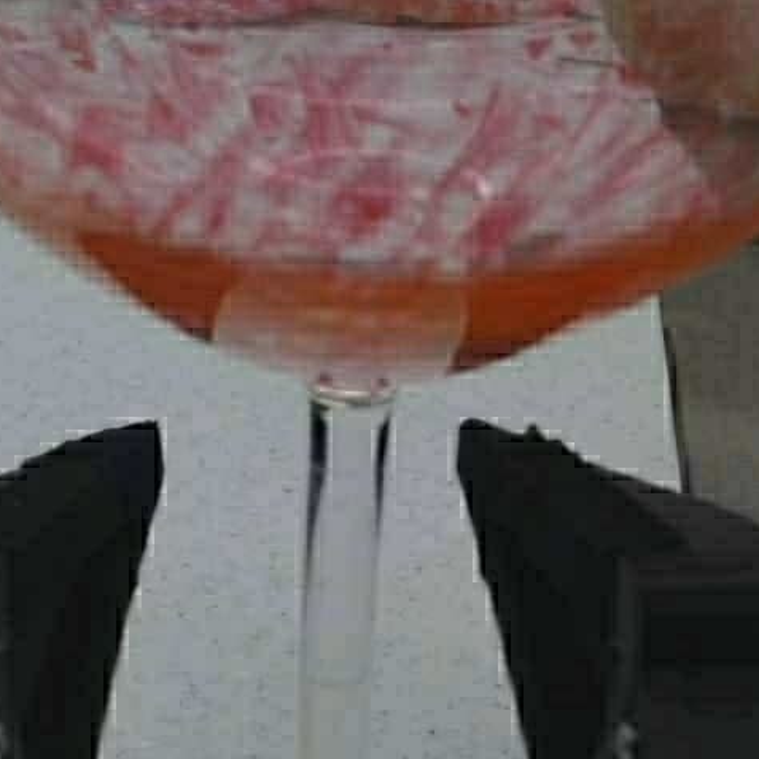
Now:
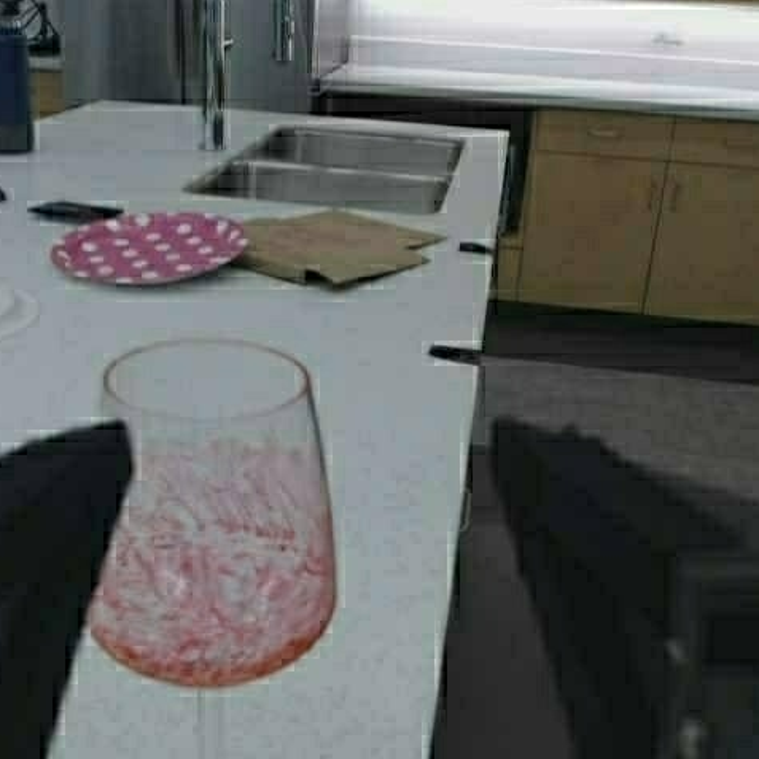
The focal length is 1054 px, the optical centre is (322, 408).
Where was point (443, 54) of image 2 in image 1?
out of view
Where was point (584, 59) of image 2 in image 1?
out of view
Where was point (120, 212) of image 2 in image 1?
out of view
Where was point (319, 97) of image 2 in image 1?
out of view
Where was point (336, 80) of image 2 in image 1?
out of view
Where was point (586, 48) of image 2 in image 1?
out of view
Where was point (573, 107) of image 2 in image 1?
out of view
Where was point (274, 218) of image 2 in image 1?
out of view
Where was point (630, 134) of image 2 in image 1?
out of view
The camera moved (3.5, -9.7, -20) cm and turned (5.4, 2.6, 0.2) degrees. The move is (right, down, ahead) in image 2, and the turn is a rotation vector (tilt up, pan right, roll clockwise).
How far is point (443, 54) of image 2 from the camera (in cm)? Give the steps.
In image 1: out of view, so can't triangulate
Depth by eye ≈ 366.9 cm
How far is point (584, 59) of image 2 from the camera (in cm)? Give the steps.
In image 1: out of view, so can't triangulate
Depth by eye ≈ 359.9 cm
